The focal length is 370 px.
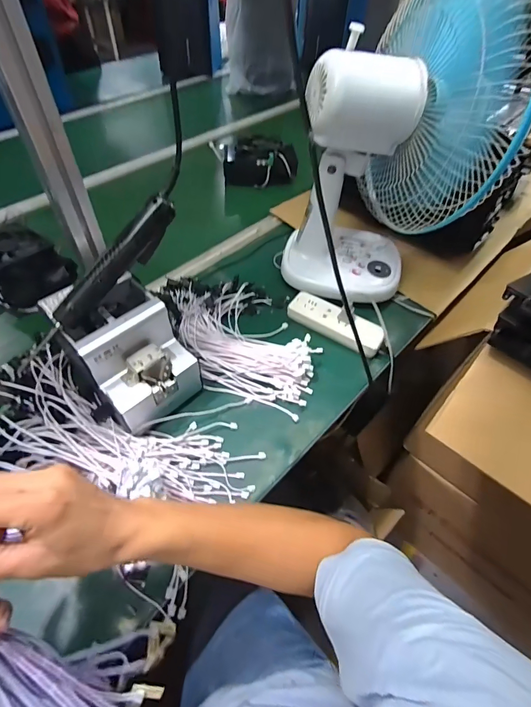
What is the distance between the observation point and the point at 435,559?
1053mm

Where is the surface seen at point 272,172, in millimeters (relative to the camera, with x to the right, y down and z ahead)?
(17, -465, 930)

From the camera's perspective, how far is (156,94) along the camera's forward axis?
4.856 feet

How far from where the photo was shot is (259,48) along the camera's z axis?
49.68 inches

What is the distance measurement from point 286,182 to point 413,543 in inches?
41.26

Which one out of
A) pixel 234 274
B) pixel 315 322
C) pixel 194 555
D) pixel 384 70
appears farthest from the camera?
pixel 234 274

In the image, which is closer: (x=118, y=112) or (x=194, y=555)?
(x=194, y=555)

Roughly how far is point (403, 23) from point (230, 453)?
64.2cm

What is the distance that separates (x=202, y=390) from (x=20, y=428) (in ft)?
0.809

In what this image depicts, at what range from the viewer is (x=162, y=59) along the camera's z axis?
1.398 m

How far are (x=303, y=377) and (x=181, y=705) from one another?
488 mm

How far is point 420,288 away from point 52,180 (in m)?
0.645

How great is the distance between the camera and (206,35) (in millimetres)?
1338

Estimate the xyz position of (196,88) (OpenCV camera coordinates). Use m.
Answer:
(-0.281, -1.081, 1.454)

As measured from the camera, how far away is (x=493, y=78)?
475mm

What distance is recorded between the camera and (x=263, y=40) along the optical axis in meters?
1.243

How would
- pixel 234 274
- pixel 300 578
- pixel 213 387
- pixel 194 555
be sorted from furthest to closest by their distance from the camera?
1. pixel 234 274
2. pixel 213 387
3. pixel 300 578
4. pixel 194 555

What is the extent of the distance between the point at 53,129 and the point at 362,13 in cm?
151.3

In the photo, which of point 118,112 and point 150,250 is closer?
point 150,250

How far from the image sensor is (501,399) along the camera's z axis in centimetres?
51.5

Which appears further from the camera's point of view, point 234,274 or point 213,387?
point 234,274

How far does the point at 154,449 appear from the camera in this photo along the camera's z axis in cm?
49.1

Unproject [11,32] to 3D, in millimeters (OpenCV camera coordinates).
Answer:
(-243, -307, 333)
